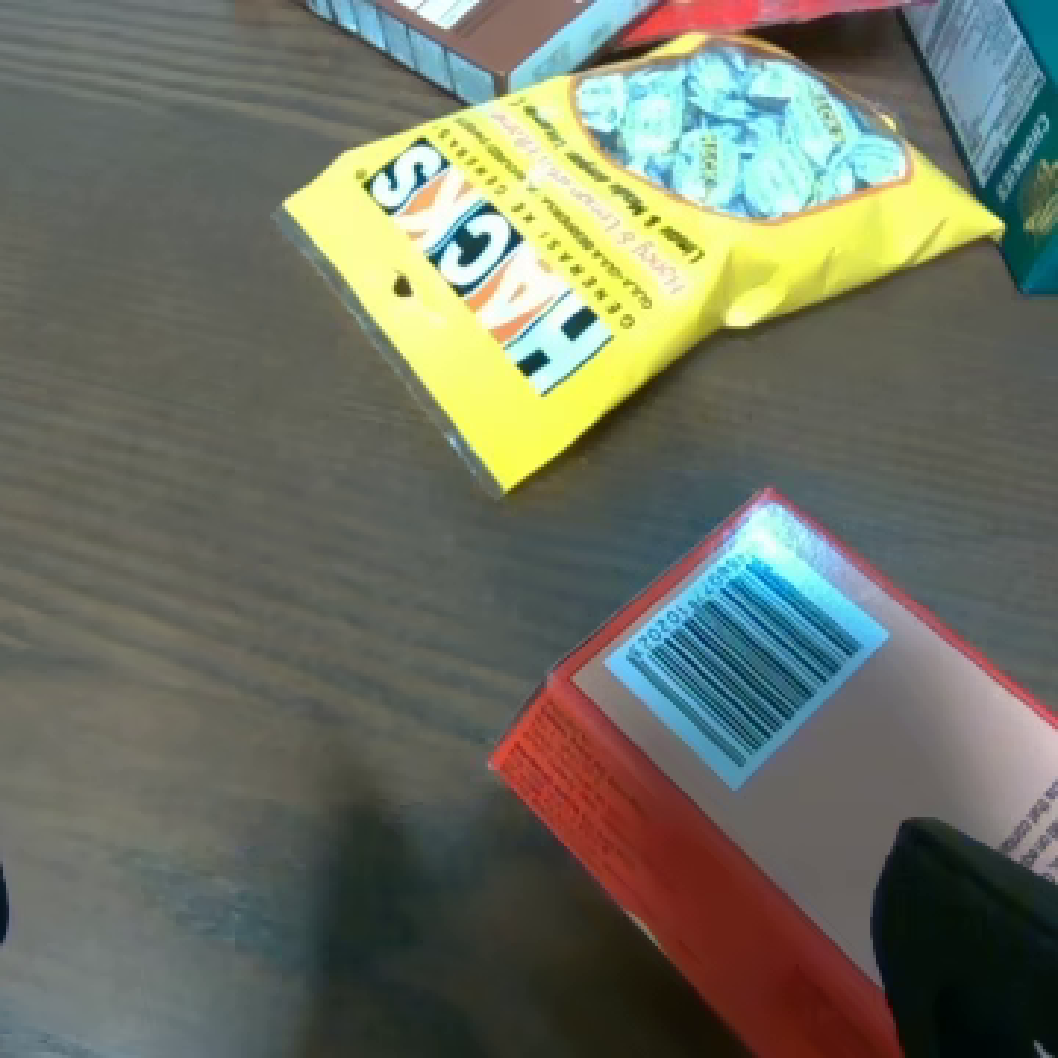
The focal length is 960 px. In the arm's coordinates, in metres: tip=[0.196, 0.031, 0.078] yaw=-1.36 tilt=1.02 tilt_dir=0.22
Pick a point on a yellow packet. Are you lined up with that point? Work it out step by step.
Yellow packet: at (668, 195)
Where the gripper would land, going straight down: (430, 984)
Gap right in the picture: about 0.059 m
Gap up in the picture: about 0.179 m
Picture right, in the arm's axes = (cos(yaw), sin(yaw)) = (cos(-1.36), sin(-1.36)) = (0.209, -0.978)
Picture up, in the arm's axes = (-sin(yaw), cos(yaw)) = (0.978, 0.209)
Move = gap right * picture right + gap up * picture up = 0.059 * (0.209, -0.978) + 0.179 * (0.978, 0.209) = (0.187, -0.020) m
Target = tip + move = (0.196, 0.031) + (0.187, -0.020) = (0.383, 0.011) m
Distance to move = sqrt(0.187^2 + (-0.020)^2) = 0.188 m
Lined up (within 0.02 m)? 0.188 >= 0.02, so no
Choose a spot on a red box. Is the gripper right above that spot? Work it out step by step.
Red box: at (771, 715)
Where the gripper would land, going straight down: (430, 984)
Gap right in the picture: about 0.056 m
Gap up in the picture: about 0.035 m
Picture right, in the arm's axes = (cos(yaw), sin(yaw)) = (cos(-1.36), sin(-1.36)) = (0.209, -0.978)
Picture up, in the arm's axes = (-sin(yaw), cos(yaw)) = (0.978, 0.209)
Move = gap right * picture right + gap up * picture up = 0.056 * (0.209, -0.978) + 0.035 * (0.978, 0.209) = (0.046, -0.047) m
Target = tip + move = (0.196, 0.031) + (0.046, -0.047) = (0.242, -0.016) m
Distance to move = sqrt(0.046^2 + (-0.047)^2) = 0.066 m
Lined up (within 0.02 m)? 0.066 >= 0.02, so no
